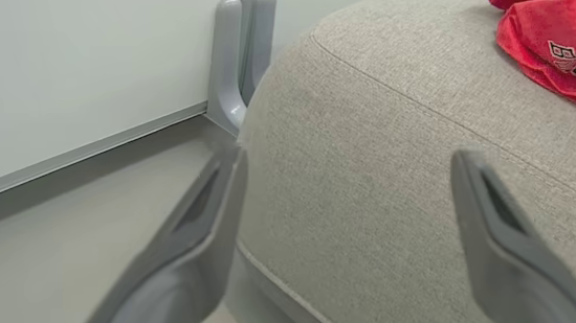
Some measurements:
Please compute the straight-line distance between the point at (17, 115) and the small crest at (570, 61).
A. 366 cm
B. 51 cm
C. 189 cm
D. 98 cm
-> B.
Estimate the camera's range to the point at (192, 250).
A. 8 cm
B. 17 cm
C. 4 cm
-> A.
I want to know how far the small crest at (570, 61) is from the camera.
A. 57 cm
B. 20 cm
C. 33 cm
-> C.
What is the distance between the camera and the point at (78, 230)?
A. 61 cm
B. 113 cm
-> A.
How far does the camera sit from the point at (17, 115)?
A. 90 cm
B. 32 cm
C. 53 cm
-> C.
What's the z-distance of the point at (327, 285) from the camera?
A. 42 cm
B. 83 cm
C. 60 cm
-> A.
I'd like to know the distance between the point at (124, 70) and the point at (7, 16).
A. 9 cm
B. 15 cm
C. 5 cm
D. 26 cm
-> B.
depth check: the point at (7, 16) vs the point at (428, 178), which is farther
A. the point at (7, 16)
B. the point at (428, 178)
-> A.
